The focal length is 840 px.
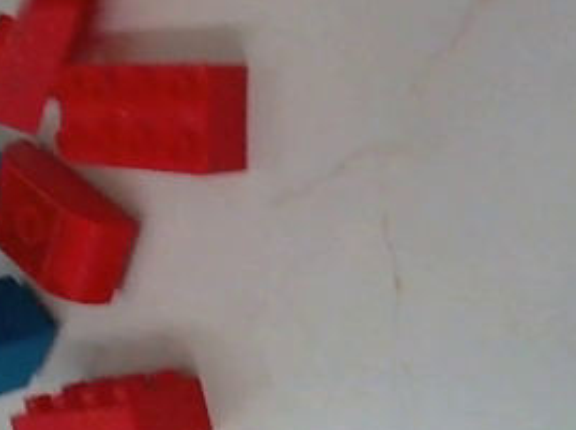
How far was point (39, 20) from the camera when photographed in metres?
0.255

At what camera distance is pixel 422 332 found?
22.1 centimetres

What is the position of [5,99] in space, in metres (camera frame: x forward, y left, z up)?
(0.266, 0.091, 0.037)

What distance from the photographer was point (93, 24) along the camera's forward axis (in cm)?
28.1

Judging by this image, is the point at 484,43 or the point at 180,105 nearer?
the point at 484,43

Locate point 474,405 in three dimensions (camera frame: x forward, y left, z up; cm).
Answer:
(21.5, -4.7, -4.8)

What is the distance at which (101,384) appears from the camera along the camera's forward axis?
28.3cm

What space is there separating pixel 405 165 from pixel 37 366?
17.0cm

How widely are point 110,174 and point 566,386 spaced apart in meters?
0.160

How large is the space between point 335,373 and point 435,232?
0.172 feet

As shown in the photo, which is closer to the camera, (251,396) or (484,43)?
(484,43)

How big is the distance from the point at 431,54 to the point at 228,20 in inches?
2.62

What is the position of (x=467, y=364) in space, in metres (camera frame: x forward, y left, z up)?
(0.215, -0.045, -0.038)

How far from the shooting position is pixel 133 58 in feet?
0.891

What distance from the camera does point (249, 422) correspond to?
26.1cm

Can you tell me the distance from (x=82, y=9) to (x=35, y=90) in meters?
0.030

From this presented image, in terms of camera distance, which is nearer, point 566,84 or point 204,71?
point 566,84

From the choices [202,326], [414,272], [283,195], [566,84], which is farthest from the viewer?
[202,326]

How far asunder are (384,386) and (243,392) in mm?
51

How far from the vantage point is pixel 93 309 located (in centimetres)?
29.9

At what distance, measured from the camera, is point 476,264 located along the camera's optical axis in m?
0.210

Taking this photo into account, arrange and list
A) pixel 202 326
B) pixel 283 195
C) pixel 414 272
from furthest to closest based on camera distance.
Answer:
pixel 202 326 → pixel 283 195 → pixel 414 272

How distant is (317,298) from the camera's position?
0.239 m
